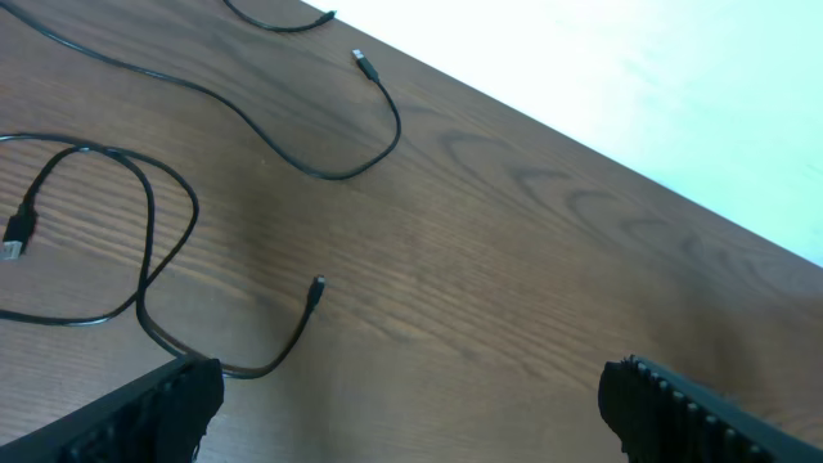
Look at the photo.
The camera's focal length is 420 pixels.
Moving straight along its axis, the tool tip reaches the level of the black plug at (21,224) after 0.224 m.
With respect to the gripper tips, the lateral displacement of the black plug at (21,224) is 0.310 m to the left.
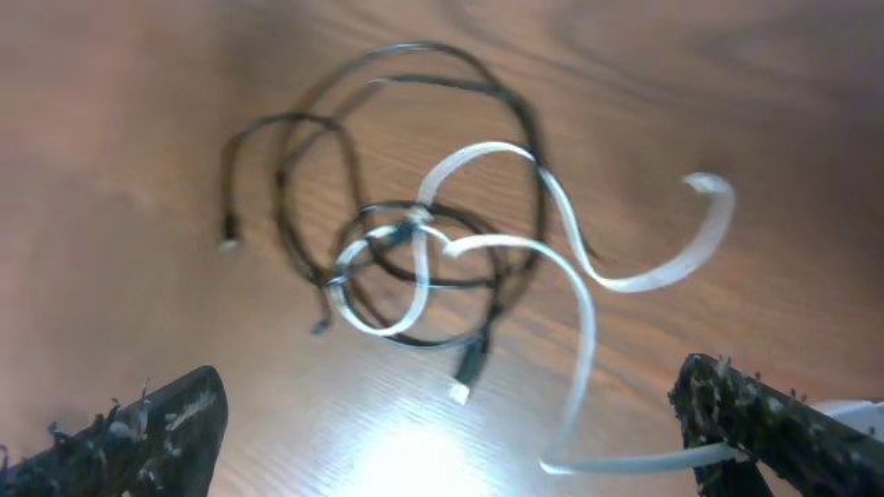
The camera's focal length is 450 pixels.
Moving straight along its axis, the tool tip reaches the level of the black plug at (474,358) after 0.182 m.
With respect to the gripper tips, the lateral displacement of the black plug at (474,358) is 0.024 m to the right.
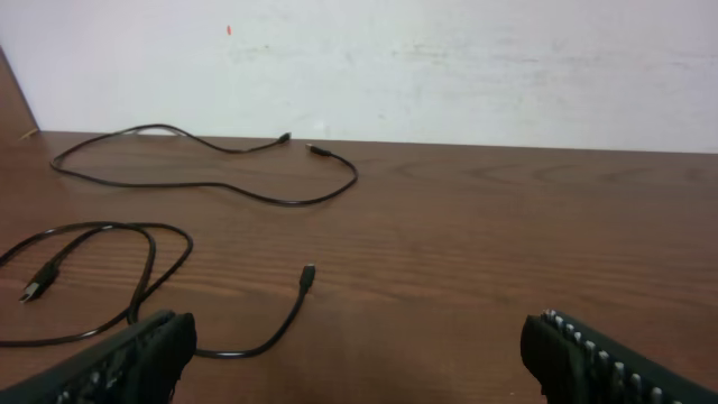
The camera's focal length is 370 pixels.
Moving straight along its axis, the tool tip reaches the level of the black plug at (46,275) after 0.193 m.
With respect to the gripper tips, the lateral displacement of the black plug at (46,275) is 0.285 m to the left.
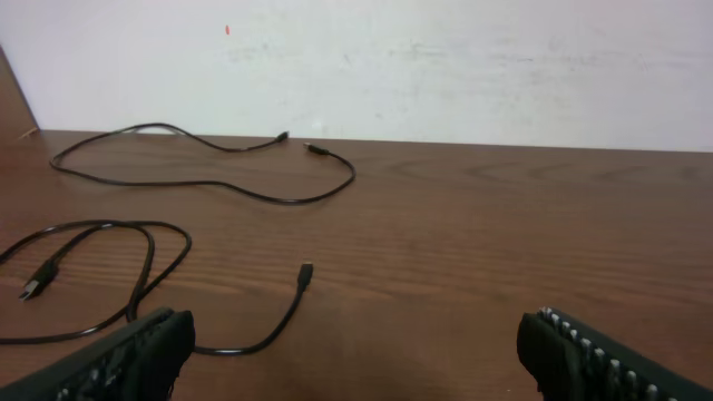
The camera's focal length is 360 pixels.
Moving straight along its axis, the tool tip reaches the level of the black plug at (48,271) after 0.194 m.
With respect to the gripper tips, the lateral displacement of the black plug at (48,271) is 0.284 m to the left.
